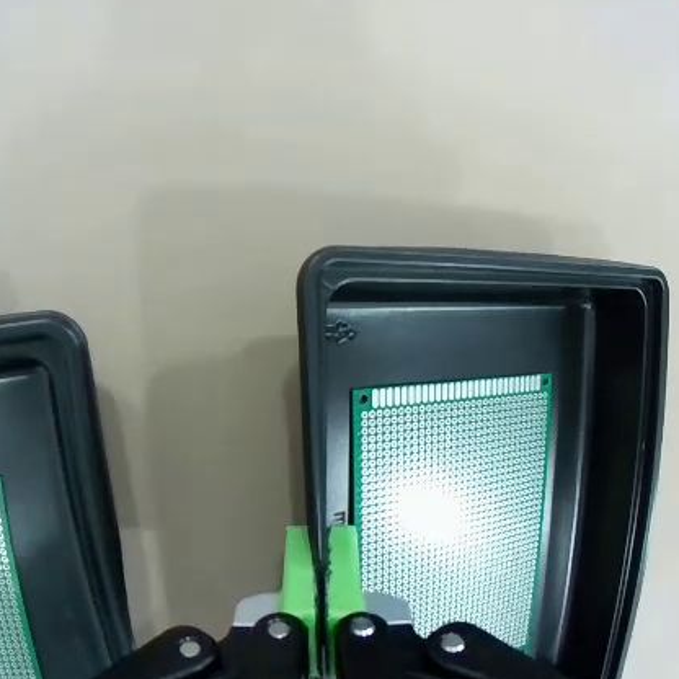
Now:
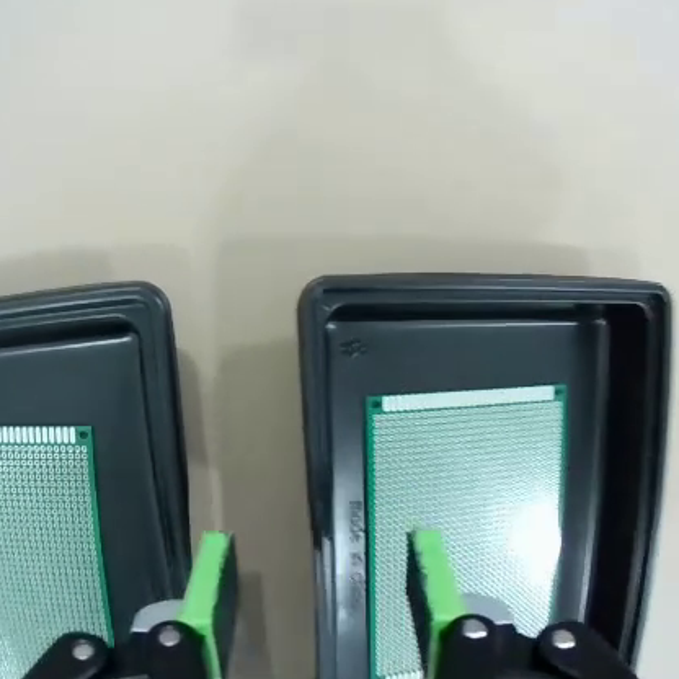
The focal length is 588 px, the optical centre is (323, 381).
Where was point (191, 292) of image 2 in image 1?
[108, 316]
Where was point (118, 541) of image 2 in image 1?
[42, 603]
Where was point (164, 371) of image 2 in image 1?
[83, 417]
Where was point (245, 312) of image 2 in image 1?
[171, 337]
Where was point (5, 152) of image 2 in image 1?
out of view
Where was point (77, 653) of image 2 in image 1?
on the gripper
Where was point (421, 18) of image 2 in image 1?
out of view
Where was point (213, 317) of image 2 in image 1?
[134, 344]
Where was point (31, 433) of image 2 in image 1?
out of view
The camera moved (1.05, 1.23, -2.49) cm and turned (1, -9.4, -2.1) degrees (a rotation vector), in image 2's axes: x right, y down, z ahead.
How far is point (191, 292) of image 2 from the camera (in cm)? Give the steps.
In image 1: (108, 316)
Lens distortion: too large to triangulate
Depth ~ 19.2 cm
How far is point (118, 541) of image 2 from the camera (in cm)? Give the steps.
In image 1: (42, 603)
Lens distortion: too large to triangulate
Depth ~ 19.5 cm
